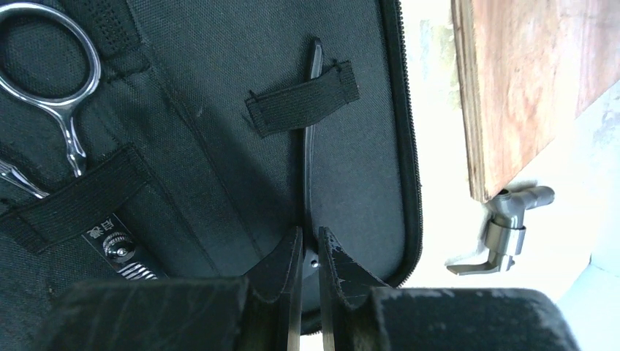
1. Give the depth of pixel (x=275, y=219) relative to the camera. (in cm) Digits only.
14.9
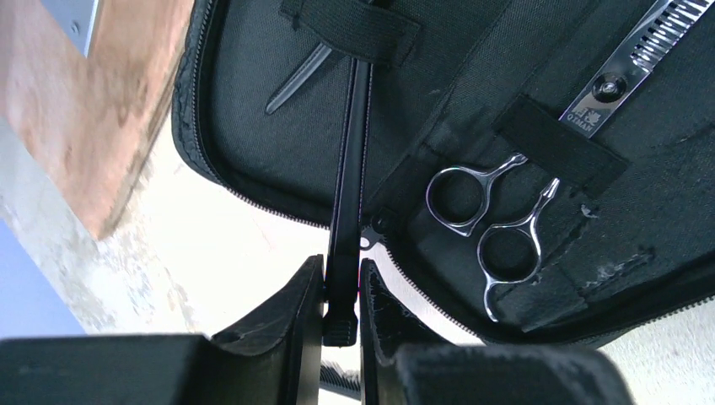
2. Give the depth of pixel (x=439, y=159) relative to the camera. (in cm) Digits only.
14.4
